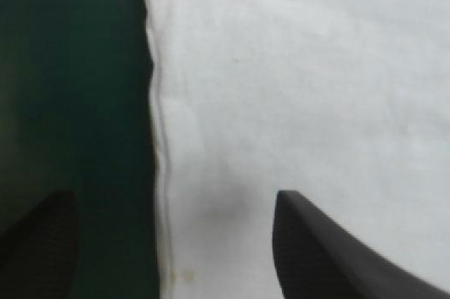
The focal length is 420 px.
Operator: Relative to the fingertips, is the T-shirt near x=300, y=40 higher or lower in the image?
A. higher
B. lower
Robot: A
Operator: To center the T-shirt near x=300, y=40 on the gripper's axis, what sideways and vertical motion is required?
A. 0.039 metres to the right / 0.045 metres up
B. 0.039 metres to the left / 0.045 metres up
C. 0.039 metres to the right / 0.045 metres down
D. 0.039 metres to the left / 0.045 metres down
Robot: A
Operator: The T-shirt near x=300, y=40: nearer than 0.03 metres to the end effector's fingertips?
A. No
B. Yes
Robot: A
